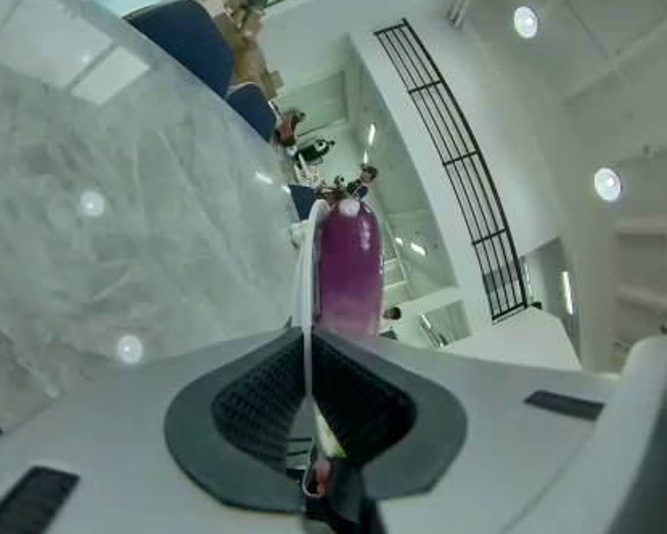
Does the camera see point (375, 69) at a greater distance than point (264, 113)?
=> yep
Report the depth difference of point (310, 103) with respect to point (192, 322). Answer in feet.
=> 17.0 ft
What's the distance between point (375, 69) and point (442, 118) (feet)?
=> 5.2 ft
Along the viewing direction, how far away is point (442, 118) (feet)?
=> 12.7 ft
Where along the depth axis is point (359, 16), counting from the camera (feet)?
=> 10.1 ft
